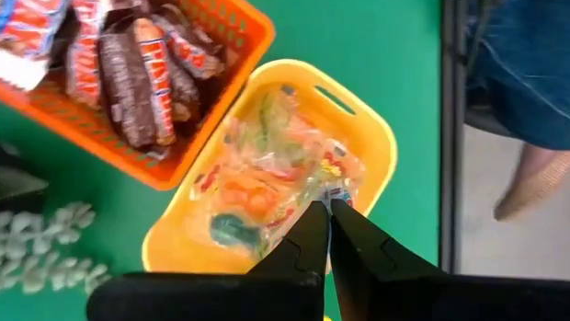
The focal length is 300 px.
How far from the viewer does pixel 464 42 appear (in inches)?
9.71

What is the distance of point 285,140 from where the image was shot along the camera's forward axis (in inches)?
7.54

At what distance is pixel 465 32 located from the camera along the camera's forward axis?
9.64 inches

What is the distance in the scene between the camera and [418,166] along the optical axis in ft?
0.832

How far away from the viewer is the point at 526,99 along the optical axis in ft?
0.862

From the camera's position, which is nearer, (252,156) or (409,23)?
(252,156)

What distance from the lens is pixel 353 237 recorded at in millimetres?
74

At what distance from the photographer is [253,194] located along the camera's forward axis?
0.697 feet

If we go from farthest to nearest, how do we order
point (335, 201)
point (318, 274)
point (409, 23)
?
point (409, 23)
point (335, 201)
point (318, 274)

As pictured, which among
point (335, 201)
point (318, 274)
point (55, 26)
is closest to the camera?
point (318, 274)

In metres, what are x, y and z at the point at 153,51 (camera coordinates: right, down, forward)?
(-0.071, -0.059, 0.161)

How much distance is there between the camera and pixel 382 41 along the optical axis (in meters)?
0.236

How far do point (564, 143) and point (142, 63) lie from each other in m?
0.356

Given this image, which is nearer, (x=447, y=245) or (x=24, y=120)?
(x=24, y=120)

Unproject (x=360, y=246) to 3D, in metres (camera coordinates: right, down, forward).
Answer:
(0.018, 0.020, 0.069)

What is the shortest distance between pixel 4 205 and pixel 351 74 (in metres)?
0.239

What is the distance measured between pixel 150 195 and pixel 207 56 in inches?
4.32

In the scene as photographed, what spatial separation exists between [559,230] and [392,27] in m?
1.141

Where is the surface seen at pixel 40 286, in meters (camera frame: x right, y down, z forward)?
(-0.151, 0.078, 0.183)

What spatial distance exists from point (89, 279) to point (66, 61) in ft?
0.481

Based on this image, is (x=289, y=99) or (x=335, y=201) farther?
(x=289, y=99)

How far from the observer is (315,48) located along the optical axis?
0.751 feet
